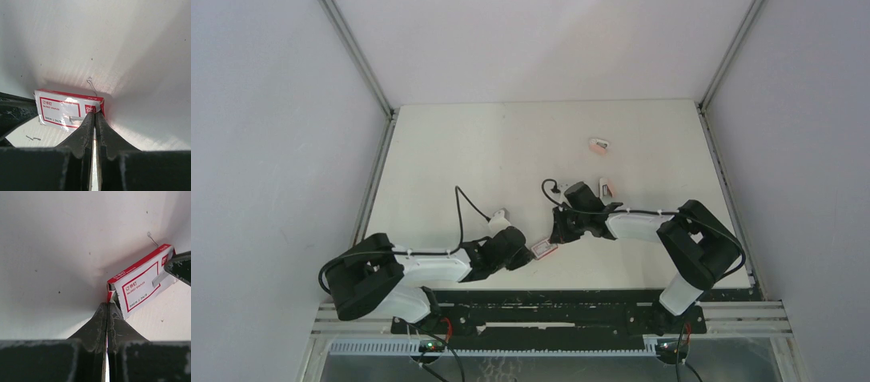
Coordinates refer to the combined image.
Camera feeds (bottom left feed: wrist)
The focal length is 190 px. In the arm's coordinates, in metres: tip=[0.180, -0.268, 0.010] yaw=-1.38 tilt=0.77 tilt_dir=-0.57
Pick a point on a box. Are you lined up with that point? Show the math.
Box: at (141, 286)
Spot straight below the gripper: (103, 305)
Error right in the picture ~ 0.031 m
Error up in the picture ~ 0.013 m
Picture right, in the arm's axes = (cos(yaw), sin(yaw)) = (cos(-1.38), sin(-1.38)) = (0.190, -0.982)
Picture up, in the arm's axes = (-sin(yaw), cos(yaw)) = (0.982, 0.190)
Move = error right * picture right + error up * picture up = 0.031 * (0.190, -0.982) + 0.013 * (0.982, 0.190) = (0.019, -0.028) m
New position = tip + move = (0.180, -0.268) + (0.019, -0.028) = (0.199, -0.296) m
Length of the move = sqrt(0.019**2 + (-0.028)**2) = 0.034 m
Lined up (within 0.02 m)? 0.034 >= 0.02, so no
